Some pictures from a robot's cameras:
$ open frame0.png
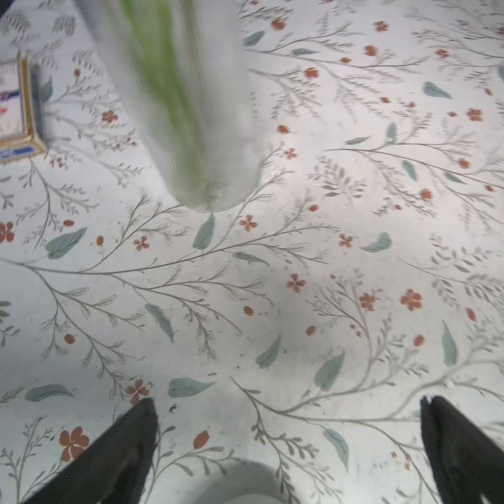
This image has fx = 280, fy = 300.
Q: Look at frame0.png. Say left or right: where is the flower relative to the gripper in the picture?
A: left
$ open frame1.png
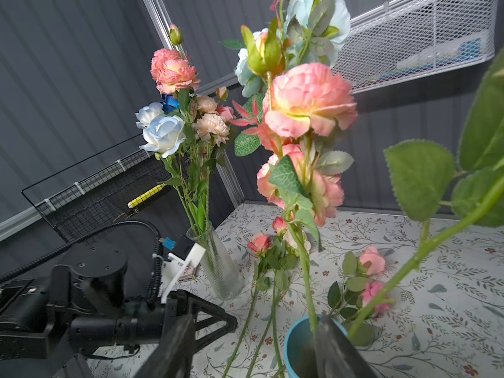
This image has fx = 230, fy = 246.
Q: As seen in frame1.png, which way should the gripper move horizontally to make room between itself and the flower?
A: right
